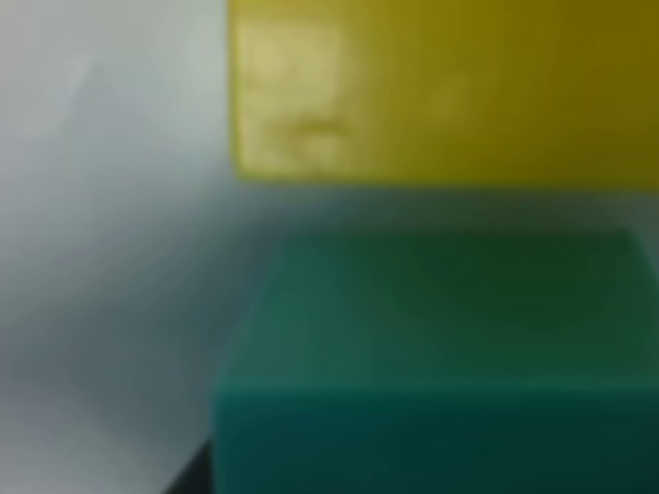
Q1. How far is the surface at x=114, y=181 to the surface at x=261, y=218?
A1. 18 millimetres.

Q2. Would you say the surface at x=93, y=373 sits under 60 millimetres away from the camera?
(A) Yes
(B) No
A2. (B)

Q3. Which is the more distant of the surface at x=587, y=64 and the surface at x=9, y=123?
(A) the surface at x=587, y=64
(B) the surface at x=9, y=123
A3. (B)

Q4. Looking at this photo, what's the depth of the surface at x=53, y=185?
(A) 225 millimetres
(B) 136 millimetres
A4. (B)

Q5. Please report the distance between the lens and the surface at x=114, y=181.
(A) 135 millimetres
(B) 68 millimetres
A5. (A)

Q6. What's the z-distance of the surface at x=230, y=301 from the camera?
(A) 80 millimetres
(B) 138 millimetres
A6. (B)

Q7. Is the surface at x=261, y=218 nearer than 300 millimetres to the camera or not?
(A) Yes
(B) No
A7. (A)

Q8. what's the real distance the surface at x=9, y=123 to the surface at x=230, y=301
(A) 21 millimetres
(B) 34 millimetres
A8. (B)

